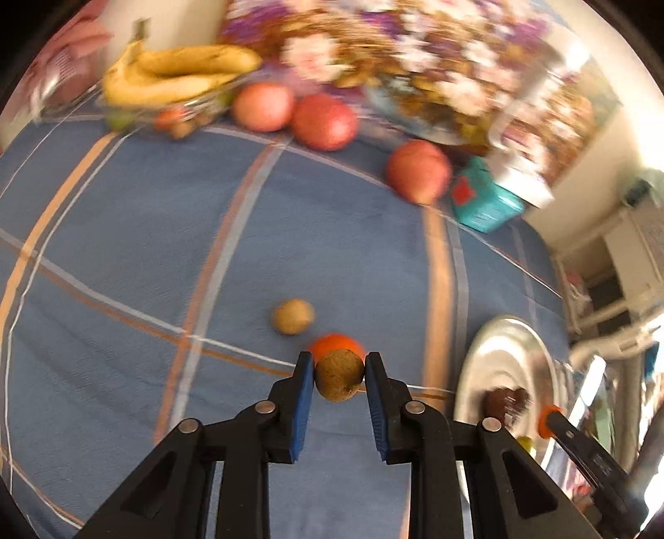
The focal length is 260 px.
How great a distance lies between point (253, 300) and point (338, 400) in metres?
0.099

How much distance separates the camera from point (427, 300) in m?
0.233

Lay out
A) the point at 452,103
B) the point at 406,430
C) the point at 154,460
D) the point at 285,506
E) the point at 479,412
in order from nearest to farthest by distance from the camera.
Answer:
1. the point at 154,460
2. the point at 406,430
3. the point at 285,506
4. the point at 479,412
5. the point at 452,103

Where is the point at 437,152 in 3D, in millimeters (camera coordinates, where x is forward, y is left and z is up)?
(252, -120, 165)

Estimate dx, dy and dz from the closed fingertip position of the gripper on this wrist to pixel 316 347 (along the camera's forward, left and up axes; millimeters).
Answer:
(30, 13, -1)

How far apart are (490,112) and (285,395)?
0.398 meters

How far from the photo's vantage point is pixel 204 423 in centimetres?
13.5

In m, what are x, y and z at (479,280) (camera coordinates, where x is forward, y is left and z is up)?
(0.276, -0.176, 0.013)

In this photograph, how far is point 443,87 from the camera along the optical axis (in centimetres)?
22.7

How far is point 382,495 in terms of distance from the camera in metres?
0.153

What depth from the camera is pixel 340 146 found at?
26.6cm

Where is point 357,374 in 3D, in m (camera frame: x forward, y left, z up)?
(0.116, -0.010, -0.039)

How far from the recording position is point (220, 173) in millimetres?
208

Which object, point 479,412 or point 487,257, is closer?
point 479,412

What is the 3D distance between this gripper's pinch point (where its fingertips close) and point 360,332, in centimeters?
7.2

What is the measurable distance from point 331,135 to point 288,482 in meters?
0.325

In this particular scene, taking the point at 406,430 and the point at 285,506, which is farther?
the point at 285,506

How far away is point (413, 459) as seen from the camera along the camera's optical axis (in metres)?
0.064

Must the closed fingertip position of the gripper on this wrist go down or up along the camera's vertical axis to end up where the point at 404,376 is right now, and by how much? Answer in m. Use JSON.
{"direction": "down", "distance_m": 0.036}

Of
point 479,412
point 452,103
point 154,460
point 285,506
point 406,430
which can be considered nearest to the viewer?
point 154,460

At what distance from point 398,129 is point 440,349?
0.942 feet

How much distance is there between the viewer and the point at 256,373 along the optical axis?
16.2 cm

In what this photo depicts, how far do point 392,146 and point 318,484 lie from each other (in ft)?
1.301

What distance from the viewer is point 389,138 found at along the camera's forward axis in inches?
12.05

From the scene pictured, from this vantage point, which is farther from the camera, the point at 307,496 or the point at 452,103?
the point at 452,103

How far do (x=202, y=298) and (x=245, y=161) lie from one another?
148mm

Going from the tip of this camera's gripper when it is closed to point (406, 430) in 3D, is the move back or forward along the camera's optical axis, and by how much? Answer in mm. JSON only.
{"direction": "back", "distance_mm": 60}
